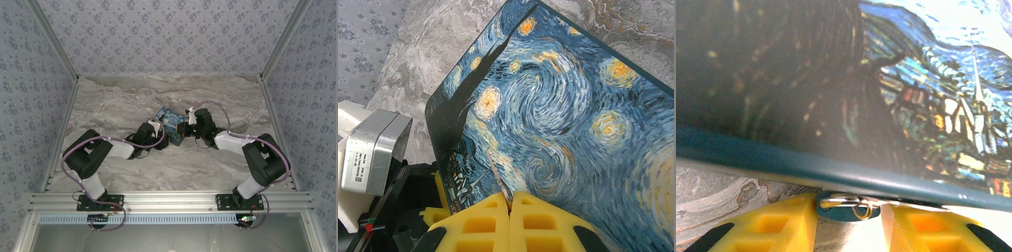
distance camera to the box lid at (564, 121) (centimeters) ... 9.5
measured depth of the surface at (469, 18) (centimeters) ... 33.3
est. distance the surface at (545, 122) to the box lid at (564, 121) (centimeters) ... 1.0
